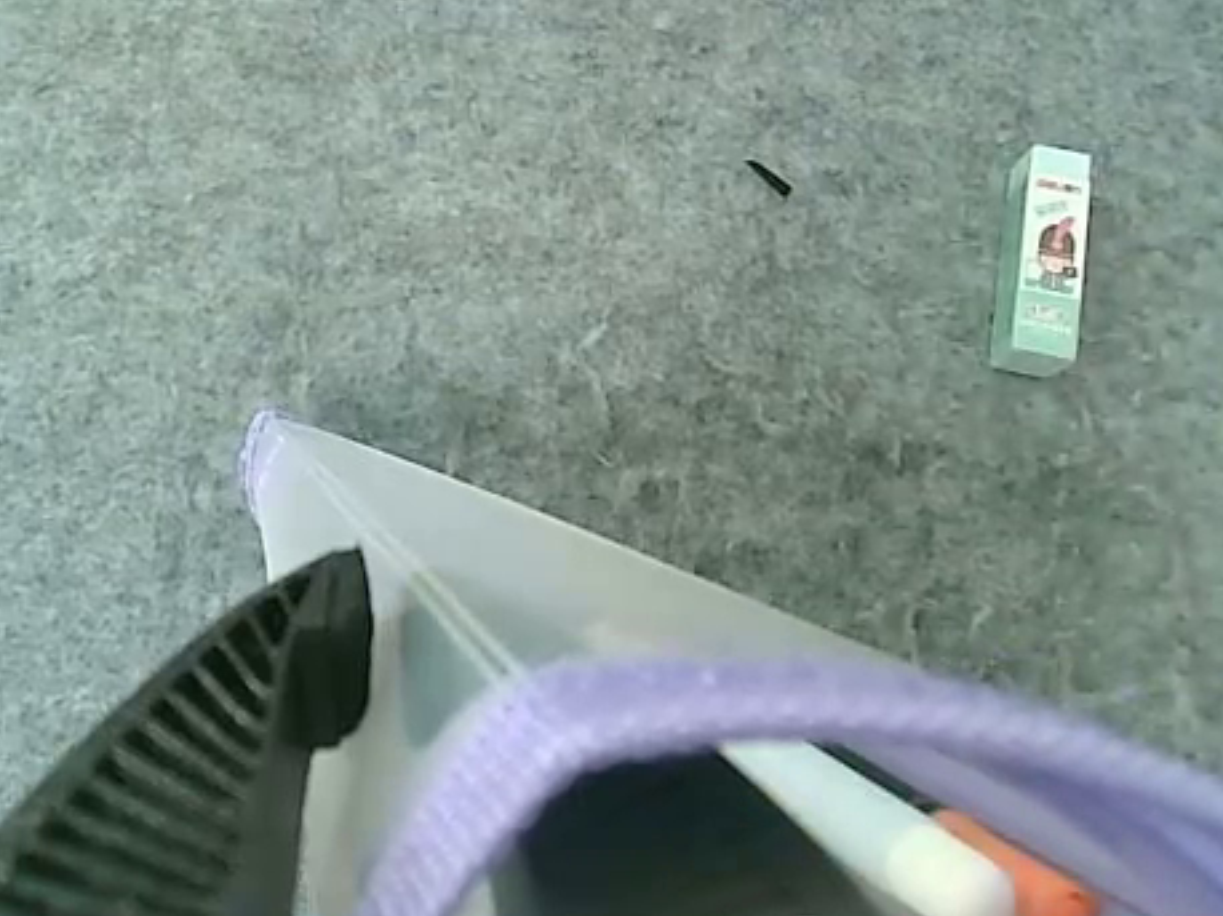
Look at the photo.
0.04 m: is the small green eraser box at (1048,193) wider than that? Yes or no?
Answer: No
